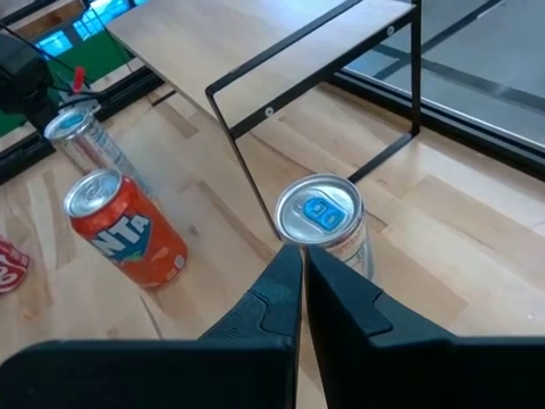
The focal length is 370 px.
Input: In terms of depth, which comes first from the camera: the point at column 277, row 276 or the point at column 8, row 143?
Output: the point at column 277, row 276
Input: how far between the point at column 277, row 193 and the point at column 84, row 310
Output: 24.4 cm
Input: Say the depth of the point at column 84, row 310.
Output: 39.6 cm
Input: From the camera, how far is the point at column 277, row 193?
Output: 42.2 cm
